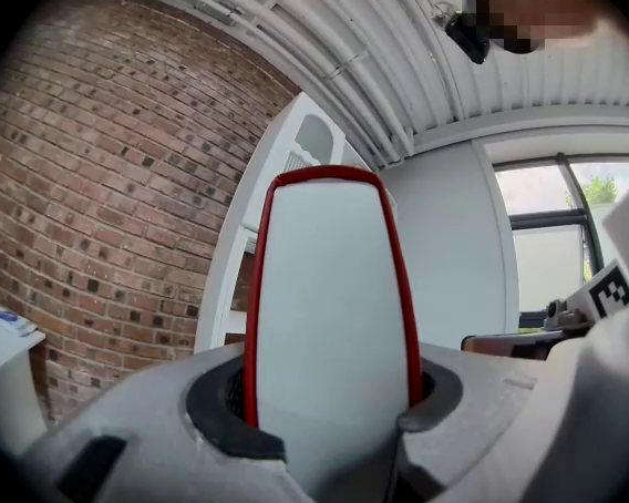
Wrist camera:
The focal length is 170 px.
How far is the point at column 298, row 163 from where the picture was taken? approx. 0.542 m
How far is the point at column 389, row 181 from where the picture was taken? approx. 1.631 m
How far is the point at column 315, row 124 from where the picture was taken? approx. 0.641 m
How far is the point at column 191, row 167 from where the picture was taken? approx. 0.564 m
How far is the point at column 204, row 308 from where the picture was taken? approx. 0.465 m
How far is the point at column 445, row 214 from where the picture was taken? approx. 1.092 m
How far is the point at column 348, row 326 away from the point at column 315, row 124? approx. 0.829 m
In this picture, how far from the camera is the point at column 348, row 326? approx. 0.060 m
